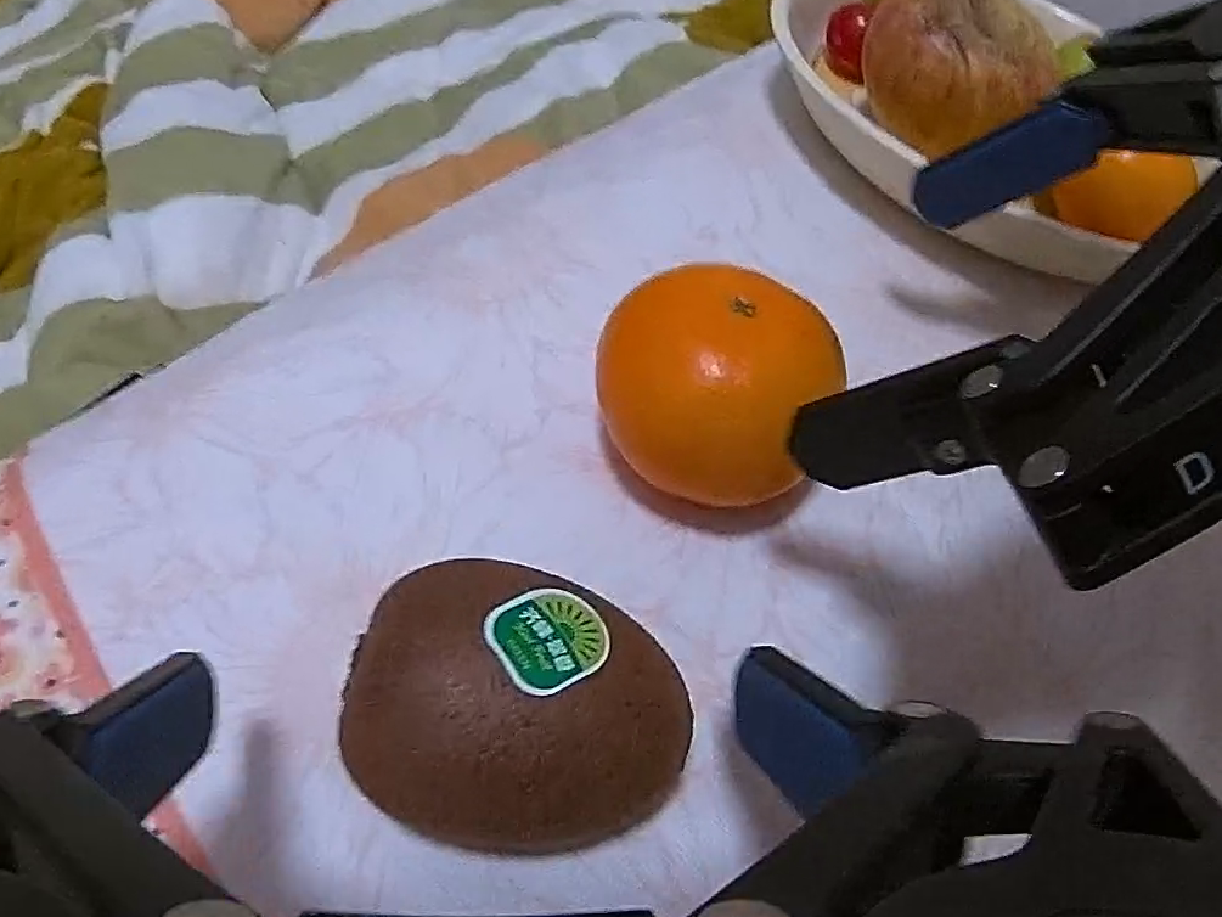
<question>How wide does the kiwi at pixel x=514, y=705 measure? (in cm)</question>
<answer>6.3cm</answer>
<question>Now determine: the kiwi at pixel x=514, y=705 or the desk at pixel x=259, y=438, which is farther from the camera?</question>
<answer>the desk</answer>
